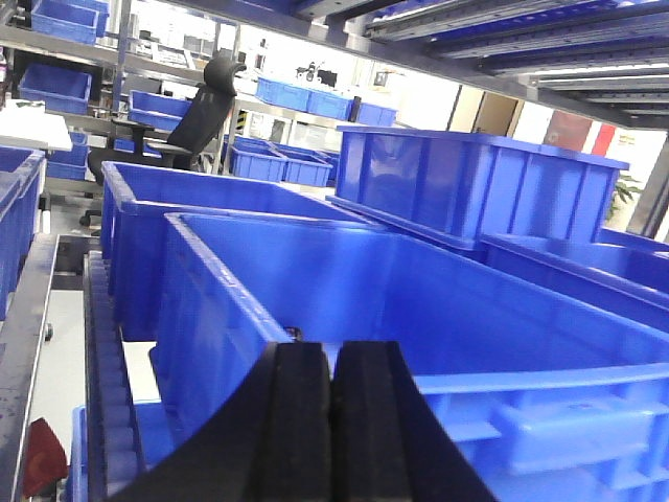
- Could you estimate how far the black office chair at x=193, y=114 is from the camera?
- ~2.550 meters
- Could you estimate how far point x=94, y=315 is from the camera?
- ~0.650 meters
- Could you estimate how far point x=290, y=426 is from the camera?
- ~0.088 meters
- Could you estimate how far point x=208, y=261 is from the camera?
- ~0.388 meters
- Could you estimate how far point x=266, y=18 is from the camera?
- ~0.908 meters
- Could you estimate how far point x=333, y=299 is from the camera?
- ~0.663 meters
